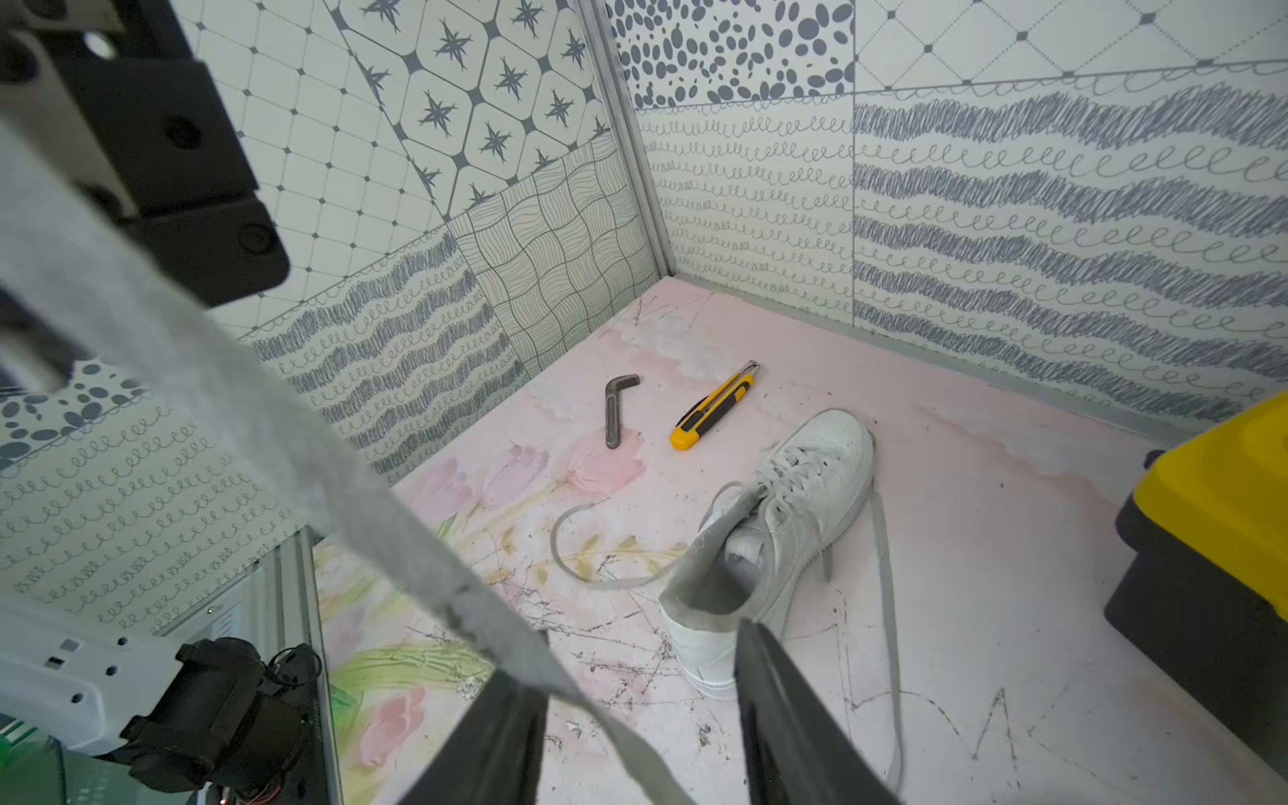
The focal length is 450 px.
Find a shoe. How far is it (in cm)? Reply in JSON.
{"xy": [771, 524], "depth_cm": 33.5}
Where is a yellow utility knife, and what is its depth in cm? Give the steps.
Position in the image: (713, 406)
Opposite edges: (672, 444), (759, 364)
Apparent span = √((759 - 672)² + (444 - 364)²) = 118 px
Real span ≈ 15.6 cm
Depth = focal length · real span / apparent span = 450 · 15.6 / 118 = 59.5 cm
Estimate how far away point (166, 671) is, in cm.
34.9
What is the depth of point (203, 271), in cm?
10.2
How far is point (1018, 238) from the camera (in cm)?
41.9
